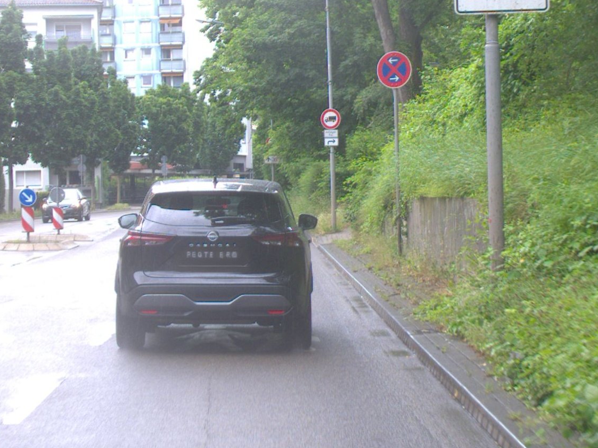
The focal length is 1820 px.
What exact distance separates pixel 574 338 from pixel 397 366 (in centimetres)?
485

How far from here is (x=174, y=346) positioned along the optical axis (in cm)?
1581

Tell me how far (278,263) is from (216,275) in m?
0.55

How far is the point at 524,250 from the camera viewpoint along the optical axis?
1667 centimetres

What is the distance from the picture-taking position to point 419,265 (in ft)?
92.2

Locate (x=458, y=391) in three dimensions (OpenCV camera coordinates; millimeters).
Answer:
(1187, 1245, 13660)

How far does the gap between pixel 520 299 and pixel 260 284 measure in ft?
9.25

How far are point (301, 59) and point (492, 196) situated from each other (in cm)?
4448

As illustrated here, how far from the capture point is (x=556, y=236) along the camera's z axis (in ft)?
47.4

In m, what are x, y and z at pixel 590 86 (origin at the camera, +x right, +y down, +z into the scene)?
(3.29, -1.54, 20.69)

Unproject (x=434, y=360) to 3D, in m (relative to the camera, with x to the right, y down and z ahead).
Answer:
(1.18, 1.19, 16.06)

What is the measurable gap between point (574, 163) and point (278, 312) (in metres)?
2.97

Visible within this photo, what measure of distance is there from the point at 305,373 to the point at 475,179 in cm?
644

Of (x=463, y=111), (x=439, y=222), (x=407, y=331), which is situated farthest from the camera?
(x=463, y=111)

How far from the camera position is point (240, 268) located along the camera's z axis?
15.7m

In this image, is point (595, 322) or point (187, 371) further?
point (187, 371)

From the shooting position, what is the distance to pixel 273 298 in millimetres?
15799

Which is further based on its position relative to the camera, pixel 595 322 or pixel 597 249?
pixel 597 249

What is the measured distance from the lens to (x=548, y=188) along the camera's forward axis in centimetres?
1647

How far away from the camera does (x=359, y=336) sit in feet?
60.8

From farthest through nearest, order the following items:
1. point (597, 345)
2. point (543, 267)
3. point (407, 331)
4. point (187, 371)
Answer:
point (407, 331), point (187, 371), point (543, 267), point (597, 345)

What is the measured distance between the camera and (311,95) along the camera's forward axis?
63.8m

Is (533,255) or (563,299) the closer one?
(563,299)
